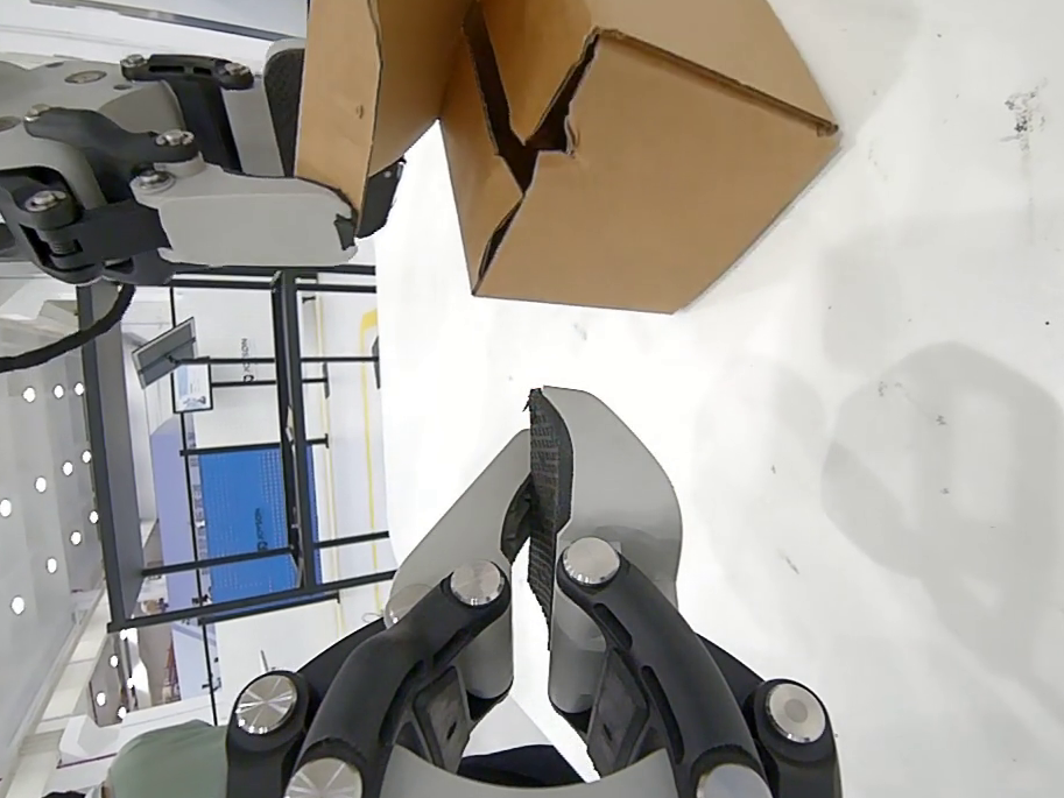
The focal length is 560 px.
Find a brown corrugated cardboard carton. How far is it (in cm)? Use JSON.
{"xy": [629, 111], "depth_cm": 12.6}
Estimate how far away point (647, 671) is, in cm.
6.9
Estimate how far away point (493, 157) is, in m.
0.151
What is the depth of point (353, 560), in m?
3.340
